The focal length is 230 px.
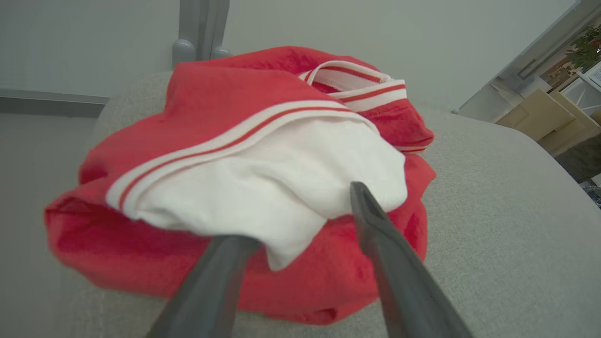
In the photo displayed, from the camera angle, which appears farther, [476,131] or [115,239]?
[476,131]

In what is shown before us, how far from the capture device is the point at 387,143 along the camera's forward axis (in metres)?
0.131

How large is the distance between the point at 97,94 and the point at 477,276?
0.671 meters

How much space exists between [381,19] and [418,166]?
0.498 m

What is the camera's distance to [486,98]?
234.2cm

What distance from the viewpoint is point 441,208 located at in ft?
0.723

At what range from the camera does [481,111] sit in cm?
199.7

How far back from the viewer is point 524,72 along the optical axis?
2.964 meters

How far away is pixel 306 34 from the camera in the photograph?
1.633ft

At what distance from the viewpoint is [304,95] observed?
0.115 meters

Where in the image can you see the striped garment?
(263, 188)

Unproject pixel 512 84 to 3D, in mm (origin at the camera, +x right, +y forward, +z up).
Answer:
(3017, 3132, 1186)

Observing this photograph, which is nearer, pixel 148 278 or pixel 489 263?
pixel 148 278

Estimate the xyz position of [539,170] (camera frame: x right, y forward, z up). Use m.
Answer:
(0.471, 0.431, -0.004)

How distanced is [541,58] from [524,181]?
3.974 metres

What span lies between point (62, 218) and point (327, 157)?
12.5 centimetres

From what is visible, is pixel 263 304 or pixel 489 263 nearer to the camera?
pixel 263 304

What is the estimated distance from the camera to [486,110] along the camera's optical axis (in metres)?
2.093
